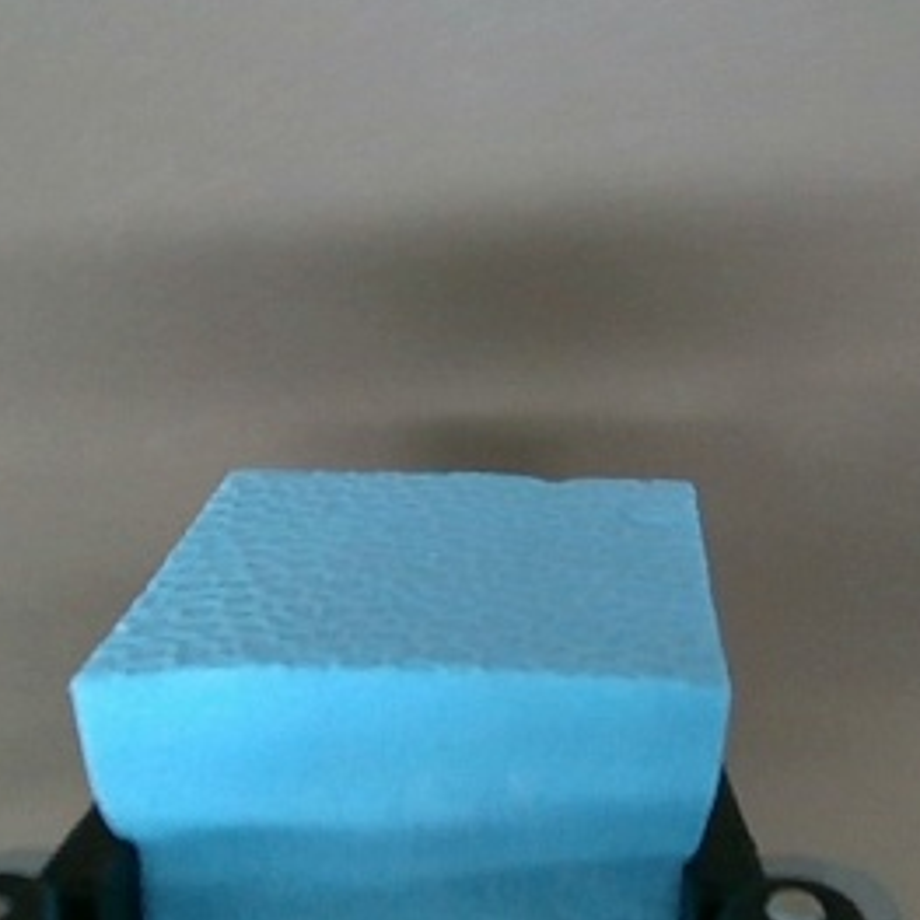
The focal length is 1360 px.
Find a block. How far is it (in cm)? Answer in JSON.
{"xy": [400, 725], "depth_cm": 12.3}
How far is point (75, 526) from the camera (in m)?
0.254
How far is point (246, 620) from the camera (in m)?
0.132
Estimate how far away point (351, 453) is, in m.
0.248
